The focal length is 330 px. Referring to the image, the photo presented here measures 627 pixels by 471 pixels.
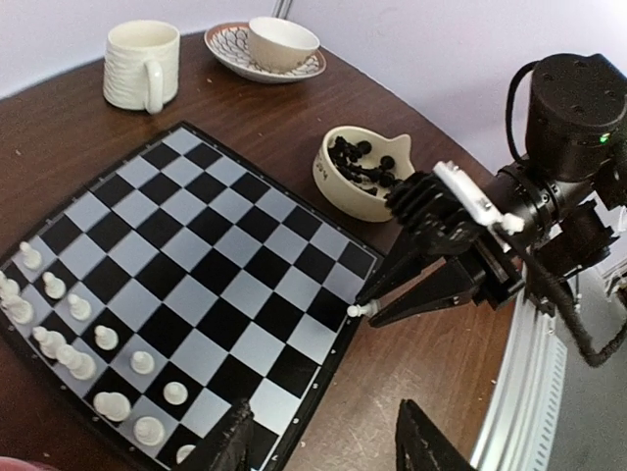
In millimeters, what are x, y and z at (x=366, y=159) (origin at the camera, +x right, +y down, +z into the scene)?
(59, -113, 424)

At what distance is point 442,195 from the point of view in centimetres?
13.1

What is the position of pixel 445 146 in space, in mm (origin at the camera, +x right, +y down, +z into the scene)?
(228, -183, 566)

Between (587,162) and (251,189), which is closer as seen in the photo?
(587,162)

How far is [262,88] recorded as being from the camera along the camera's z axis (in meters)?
0.453

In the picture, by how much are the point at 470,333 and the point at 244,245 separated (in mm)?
265

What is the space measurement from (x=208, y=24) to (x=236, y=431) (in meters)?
0.709

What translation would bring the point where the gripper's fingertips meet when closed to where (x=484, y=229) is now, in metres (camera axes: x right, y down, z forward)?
(0.076, -0.061, 0.050)

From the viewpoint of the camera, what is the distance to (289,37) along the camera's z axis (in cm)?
47.7

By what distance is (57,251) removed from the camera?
0.208 m

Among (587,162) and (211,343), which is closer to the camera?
(587,162)

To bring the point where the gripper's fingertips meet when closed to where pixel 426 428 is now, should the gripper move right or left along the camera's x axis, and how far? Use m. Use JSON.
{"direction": "right", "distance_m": 0.026}

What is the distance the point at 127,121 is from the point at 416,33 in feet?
1.836

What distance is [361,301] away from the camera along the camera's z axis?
240 mm

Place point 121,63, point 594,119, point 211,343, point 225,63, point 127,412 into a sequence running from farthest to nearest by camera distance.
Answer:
point 225,63 > point 121,63 > point 211,343 > point 127,412 > point 594,119

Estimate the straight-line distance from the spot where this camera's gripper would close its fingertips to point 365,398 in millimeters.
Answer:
187

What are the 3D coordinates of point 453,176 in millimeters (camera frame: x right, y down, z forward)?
(61, -32, 144)

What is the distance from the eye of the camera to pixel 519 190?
192mm

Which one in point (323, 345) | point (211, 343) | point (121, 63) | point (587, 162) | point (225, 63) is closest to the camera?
point (587, 162)

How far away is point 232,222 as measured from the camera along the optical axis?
0.287m

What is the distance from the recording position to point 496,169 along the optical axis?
0.618 metres

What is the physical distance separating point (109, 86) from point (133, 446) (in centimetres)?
38.1

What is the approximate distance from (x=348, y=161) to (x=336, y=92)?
7.77 inches

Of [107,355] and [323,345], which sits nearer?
[107,355]

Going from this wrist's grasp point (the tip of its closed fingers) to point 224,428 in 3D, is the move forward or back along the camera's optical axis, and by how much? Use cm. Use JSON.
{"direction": "back", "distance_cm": 1.9}

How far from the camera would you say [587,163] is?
0.468 feet

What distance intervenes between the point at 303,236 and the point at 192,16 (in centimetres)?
51.8
